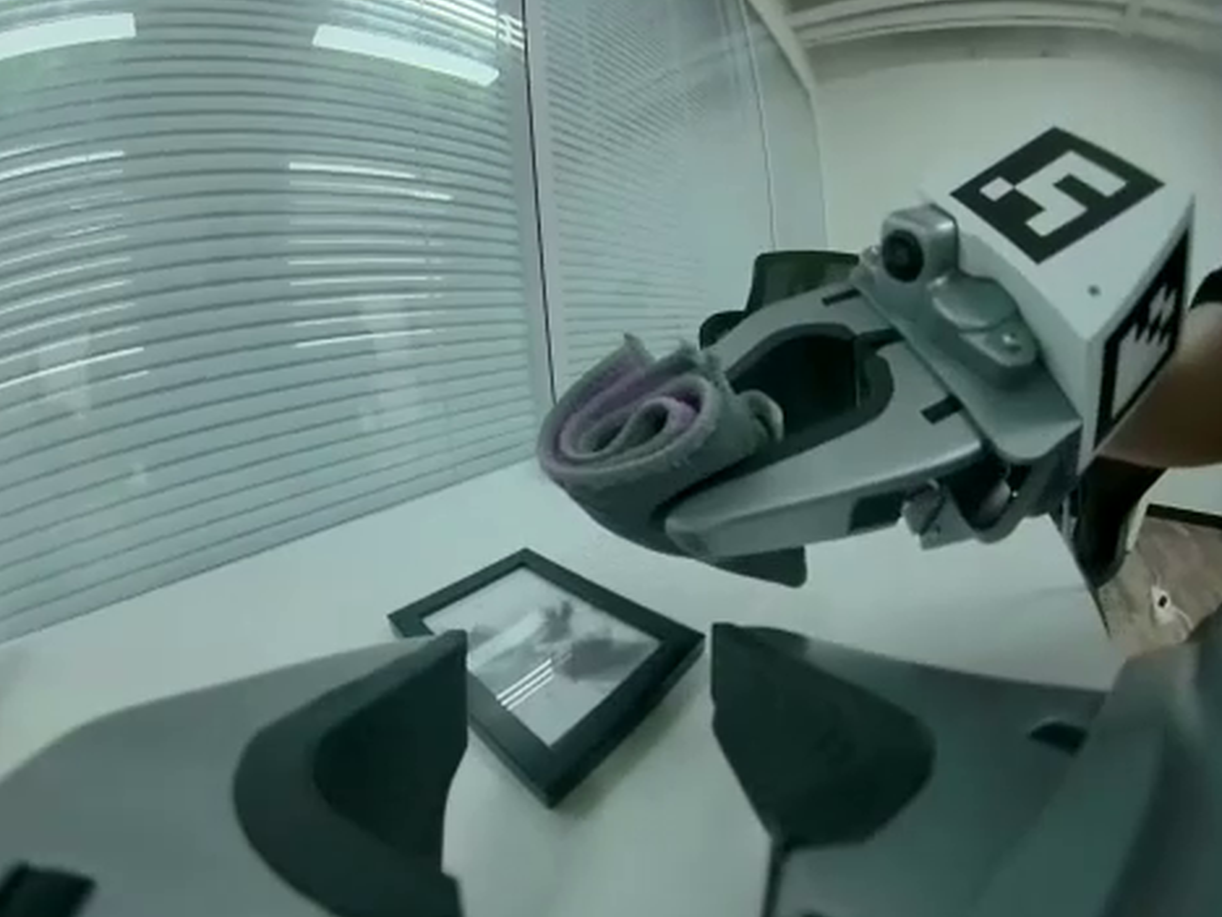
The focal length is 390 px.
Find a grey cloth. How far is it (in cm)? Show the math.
Location: (643, 427)
Edges: (591, 513), (715, 362)
Size in the image = √((715 - 591)² + (513 - 362)²) = 195 px
Actual size ≈ 6.0 cm
Depth = focal length · actual size / size in the image = 390 · 6.0 / 195 = 12.0 cm
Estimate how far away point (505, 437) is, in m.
0.565
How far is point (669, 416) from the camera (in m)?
0.105
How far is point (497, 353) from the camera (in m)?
0.537
